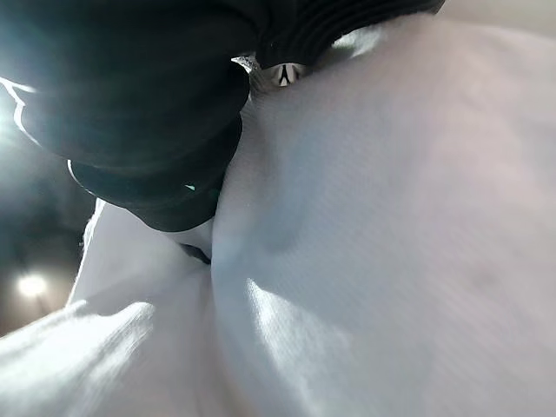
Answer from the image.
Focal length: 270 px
For the spot at pixel (542, 355) and the spot at pixel (68, 344), whose distance to the camera is larger?
Answer:
the spot at pixel (68, 344)
Find the distance between the spot at pixel (433, 148) and the spot at pixel (550, 327). In inches, please. Don't use digits.
Answer:
two inches
From the camera, how far is the spot at pixel (550, 327), in inches? Don't use digits.
Answer:
three inches
Is the separation between the spot at pixel (433, 148) and the camera under 2 inches?
Answer:
no
How far does the camera sit from the spot at pixel (49, 371), in inches? Don't use digits.
Answer:
three inches
Let me know the depth of the spot at pixel (524, 136). In inches, please. Don't use digits.
Answer:
three inches
